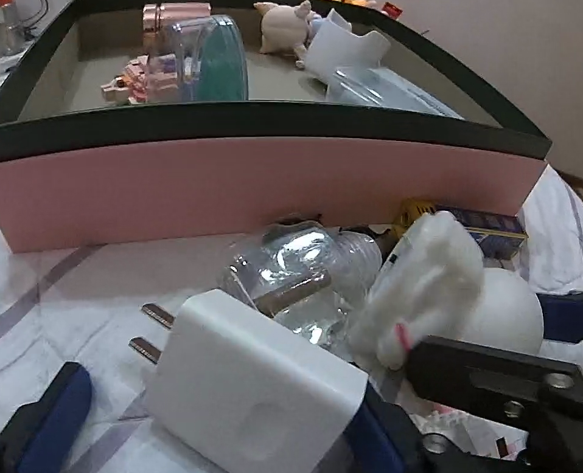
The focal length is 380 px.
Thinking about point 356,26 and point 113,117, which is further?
point 356,26

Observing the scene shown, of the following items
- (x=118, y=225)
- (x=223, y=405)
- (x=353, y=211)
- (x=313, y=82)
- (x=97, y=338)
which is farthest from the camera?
(x=313, y=82)

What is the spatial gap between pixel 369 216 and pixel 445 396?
0.094 metres

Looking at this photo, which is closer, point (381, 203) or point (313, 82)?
point (381, 203)

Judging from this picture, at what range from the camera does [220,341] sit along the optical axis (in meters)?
0.086

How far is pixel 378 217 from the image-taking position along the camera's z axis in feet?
0.578

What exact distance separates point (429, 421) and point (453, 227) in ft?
0.208

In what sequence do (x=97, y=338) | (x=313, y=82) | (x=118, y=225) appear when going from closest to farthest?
(x=97, y=338) < (x=118, y=225) < (x=313, y=82)

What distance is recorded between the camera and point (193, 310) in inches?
3.43

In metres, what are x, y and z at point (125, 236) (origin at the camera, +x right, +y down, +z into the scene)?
(-0.065, -0.001, 0.138)

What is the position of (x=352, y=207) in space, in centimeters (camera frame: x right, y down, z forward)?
(2.7, -1.3, 16.6)

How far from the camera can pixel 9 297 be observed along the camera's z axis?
0.355ft

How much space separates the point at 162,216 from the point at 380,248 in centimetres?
8.9

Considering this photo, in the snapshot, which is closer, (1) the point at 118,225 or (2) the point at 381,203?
(1) the point at 118,225

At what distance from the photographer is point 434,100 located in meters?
0.223

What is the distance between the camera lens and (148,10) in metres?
0.238

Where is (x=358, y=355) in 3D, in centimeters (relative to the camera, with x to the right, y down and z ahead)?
(2.5, 4.0, 12.5)

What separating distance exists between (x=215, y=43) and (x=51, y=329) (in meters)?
0.129

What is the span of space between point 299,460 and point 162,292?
77mm

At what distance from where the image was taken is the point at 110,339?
110 millimetres

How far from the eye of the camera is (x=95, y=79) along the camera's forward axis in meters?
0.229

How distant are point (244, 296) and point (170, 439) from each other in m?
0.054

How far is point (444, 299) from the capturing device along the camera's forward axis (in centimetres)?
10.6
